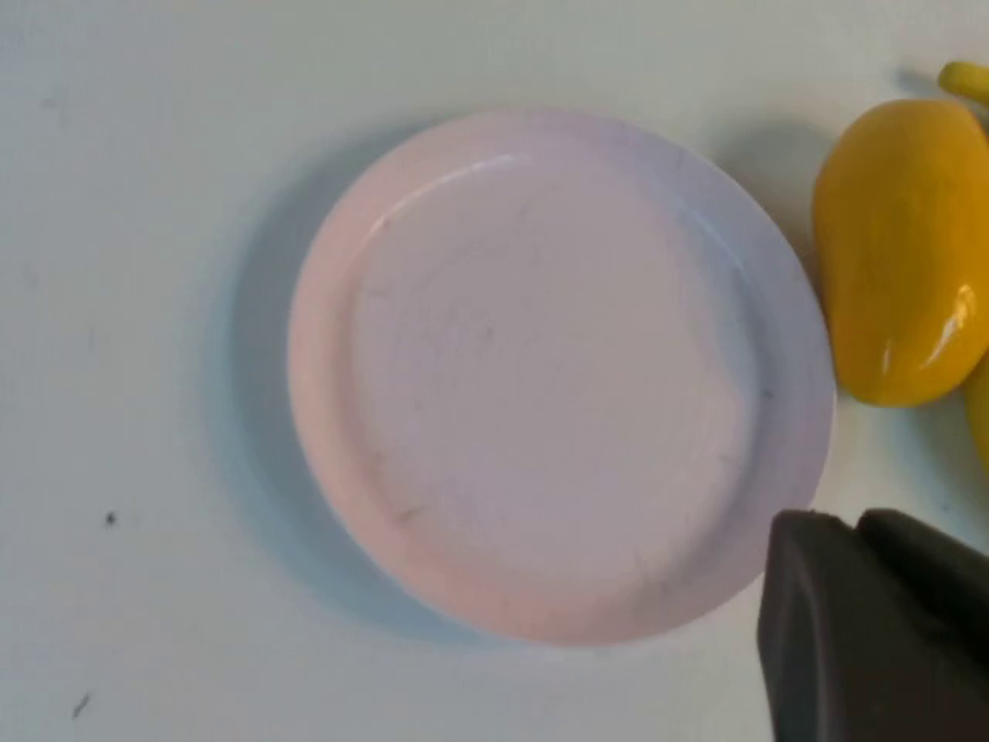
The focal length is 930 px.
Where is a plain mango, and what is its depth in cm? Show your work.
Position in the image: (904, 248)
Opposite edges: (900, 101), (900, 405)
Apparent span = 405 - 101 = 304 px
True span ≈ 10.6 cm
Depth = focal length · true span / apparent span = 930 · 10.6 / 304 = 32.4 cm
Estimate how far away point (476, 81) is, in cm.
36.3
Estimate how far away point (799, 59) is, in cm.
39.2
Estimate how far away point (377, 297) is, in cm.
32.4
